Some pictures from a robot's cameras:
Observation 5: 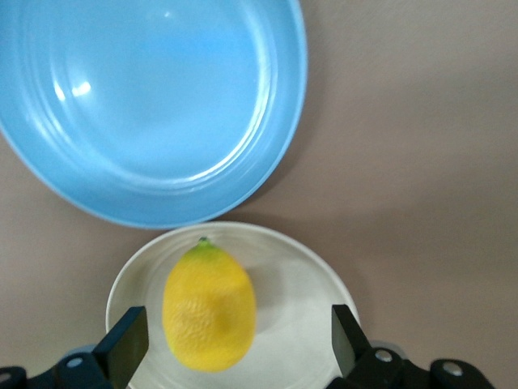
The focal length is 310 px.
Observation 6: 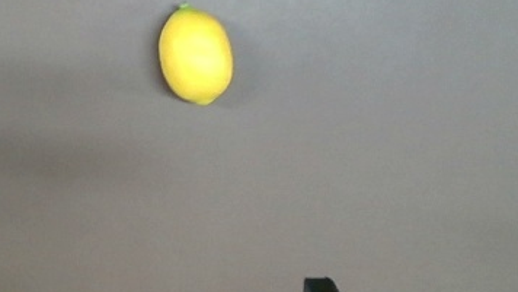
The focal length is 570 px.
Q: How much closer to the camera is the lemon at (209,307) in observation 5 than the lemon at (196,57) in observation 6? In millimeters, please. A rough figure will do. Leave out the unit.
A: 282
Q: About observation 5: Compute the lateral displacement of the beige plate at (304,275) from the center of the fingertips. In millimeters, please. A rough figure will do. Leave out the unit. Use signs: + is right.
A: +44
